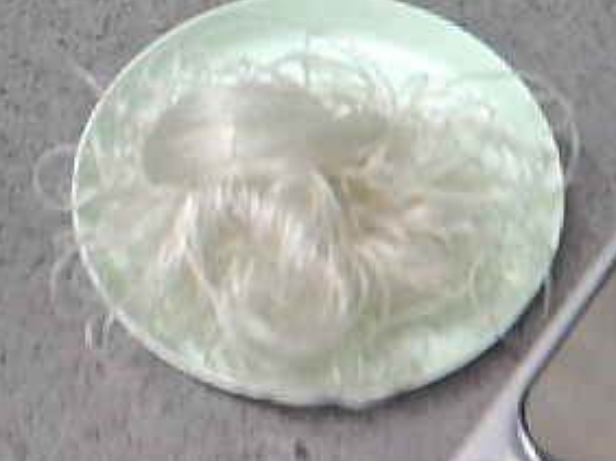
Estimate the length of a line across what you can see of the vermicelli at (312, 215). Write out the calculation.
Actual span ≈ 17.2 cm
Edge pixels: (78, 195), (546, 236)
Apparent span = √((546 − 78)² + (236 − 195)²) = 470 px
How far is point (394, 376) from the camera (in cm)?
36.8
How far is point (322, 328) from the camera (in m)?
0.345
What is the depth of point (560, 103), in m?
0.448
